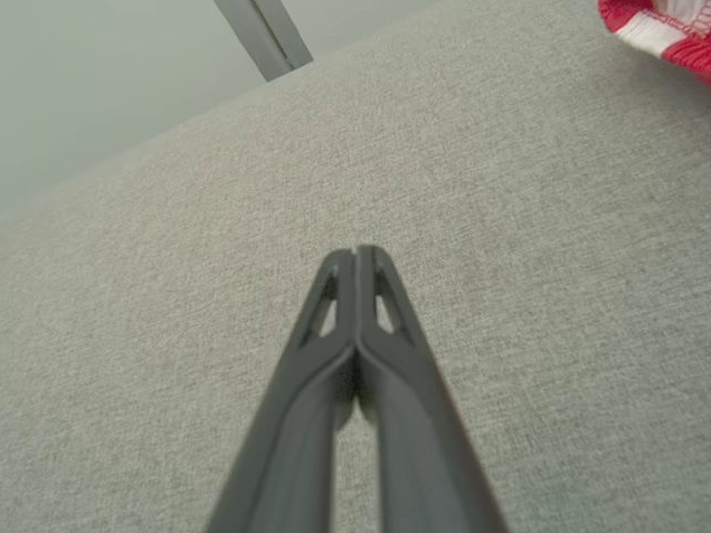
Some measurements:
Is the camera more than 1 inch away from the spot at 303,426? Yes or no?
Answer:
yes
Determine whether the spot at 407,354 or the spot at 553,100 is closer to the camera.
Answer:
the spot at 407,354
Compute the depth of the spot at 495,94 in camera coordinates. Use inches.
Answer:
roughly 10.5 inches
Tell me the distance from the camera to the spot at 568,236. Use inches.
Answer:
roughly 7.8 inches
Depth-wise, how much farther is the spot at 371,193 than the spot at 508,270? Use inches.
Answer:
roughly 2.2 inches
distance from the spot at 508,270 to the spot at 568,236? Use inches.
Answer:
roughly 1.0 inches
